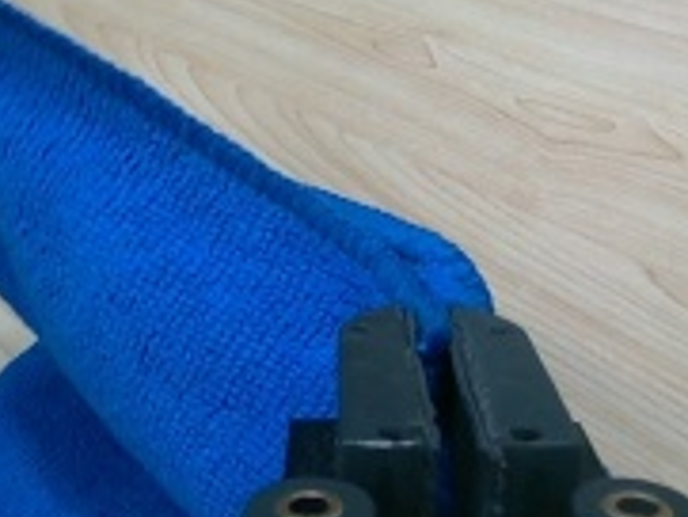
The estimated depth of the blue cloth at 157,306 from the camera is 12.8 cm.
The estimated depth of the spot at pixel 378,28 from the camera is 34.1 cm.
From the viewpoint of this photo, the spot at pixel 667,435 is 19.0 cm away.
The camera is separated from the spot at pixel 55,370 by 22.4 cm.
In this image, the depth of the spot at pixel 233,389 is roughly 12.1 cm.
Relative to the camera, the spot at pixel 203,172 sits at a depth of 12.8 cm.
